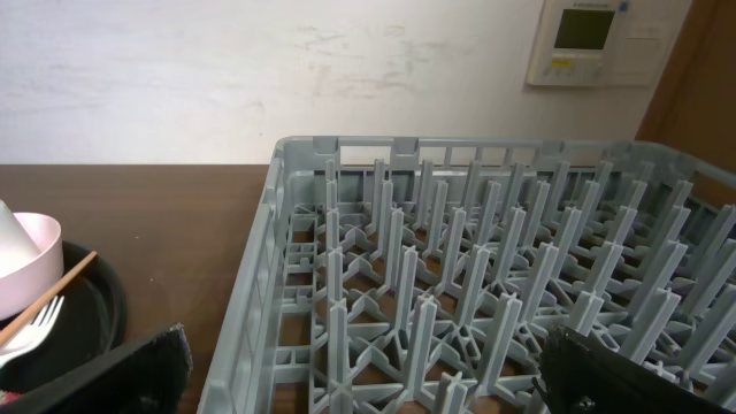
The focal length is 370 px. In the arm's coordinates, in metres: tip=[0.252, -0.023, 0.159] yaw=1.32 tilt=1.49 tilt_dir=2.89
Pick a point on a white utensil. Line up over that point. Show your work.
White utensil: pixel (31, 335)
Where the gripper would land: below the picture
Gap right in the picture ≈ -0.254 m
Gap up in the picture ≈ 0.135 m
Picture right, in the arm's axes = (cos(yaw), sin(yaw)) = (cos(1.32), sin(1.32)) = (0.248, 0.969)
Picture up, in the arm's axes = (-sin(yaw), cos(yaw)) = (-0.969, 0.248)
Move = gap right × picture right + gap up × picture up = -0.254 × (0.248, 0.969) + 0.135 × (-0.969, 0.248) = (-0.194, -0.213) m
New position = tip + move = (0.252, -0.023) + (-0.194, -0.213) = (0.058, -0.236) m
Distance to move = √((-0.194)² + (-0.213)²) = 0.288 m
Lined up before the move (within 0.02 m)? 0.288 ≥ 0.02, so no
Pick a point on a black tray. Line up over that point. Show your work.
Black tray: pixel (87, 331)
Where the gripper would land: below the picture
Gap right in the picture ≈ -0.221 m
Gap up in the picture ≈ 0.147 m
Picture right, in the arm's axes = (cos(yaw), sin(yaw)) = (cos(1.32), sin(1.32)) = (0.248, 0.969)
Picture up, in the arm's axes = (-sin(yaw), cos(yaw)) = (-0.969, 0.248)
Move = gap right × picture right + gap up × picture up = -0.221 × (0.248, 0.969) + 0.147 × (-0.969, 0.248) = (-0.197, -0.178) m
New position = tip + move = (0.252, -0.023) + (-0.197, -0.178) = (0.055, -0.201) m
Distance to move = √((-0.197)² + (-0.178)²) = 0.266 m
Lined up before the move (within 0.02 m)? 0.266 ≥ 0.02, so no
